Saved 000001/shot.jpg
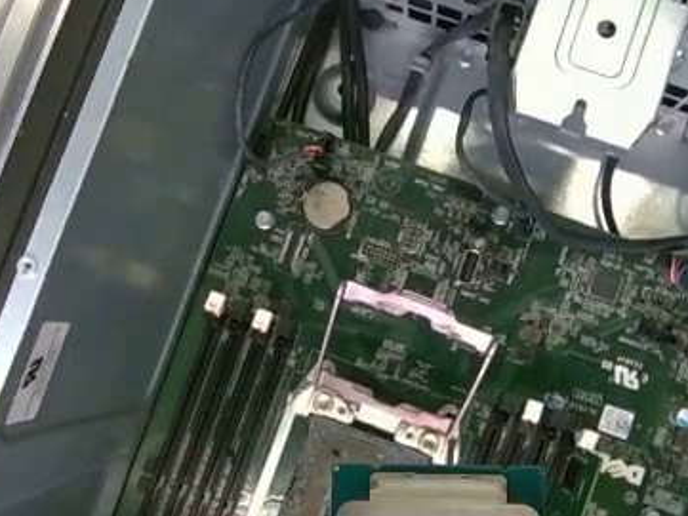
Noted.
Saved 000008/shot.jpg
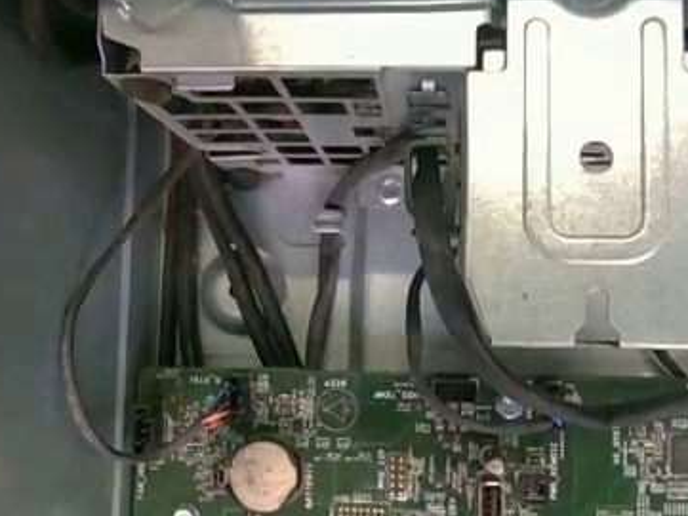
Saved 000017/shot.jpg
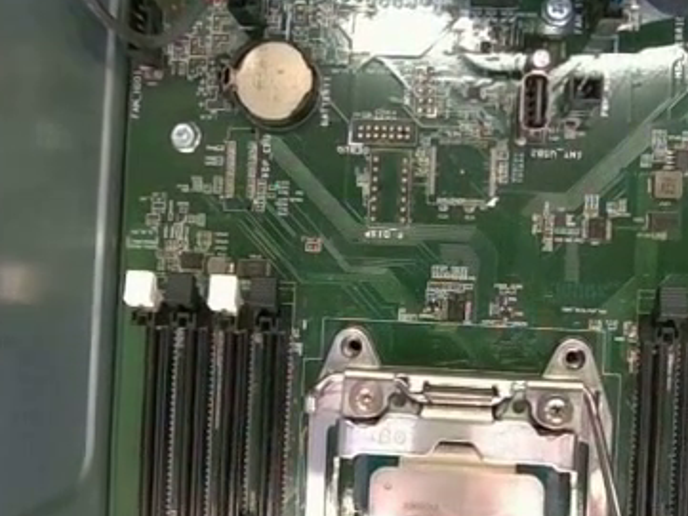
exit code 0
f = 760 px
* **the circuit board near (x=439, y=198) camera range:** 192 mm
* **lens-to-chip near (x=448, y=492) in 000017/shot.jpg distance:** 180 mm
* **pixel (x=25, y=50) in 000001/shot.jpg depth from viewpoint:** 372 mm
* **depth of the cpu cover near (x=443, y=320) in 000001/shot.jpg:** 269 mm
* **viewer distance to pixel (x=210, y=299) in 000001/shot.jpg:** 309 mm
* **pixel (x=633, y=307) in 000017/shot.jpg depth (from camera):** 183 mm
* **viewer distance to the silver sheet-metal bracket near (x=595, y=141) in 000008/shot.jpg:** 140 mm
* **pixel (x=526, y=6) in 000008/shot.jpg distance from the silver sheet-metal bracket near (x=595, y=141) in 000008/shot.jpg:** 29 mm
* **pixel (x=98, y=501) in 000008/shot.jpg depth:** 210 mm
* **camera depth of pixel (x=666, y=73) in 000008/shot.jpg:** 139 mm
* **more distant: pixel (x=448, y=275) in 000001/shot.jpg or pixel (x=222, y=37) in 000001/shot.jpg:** pixel (x=448, y=275) in 000001/shot.jpg
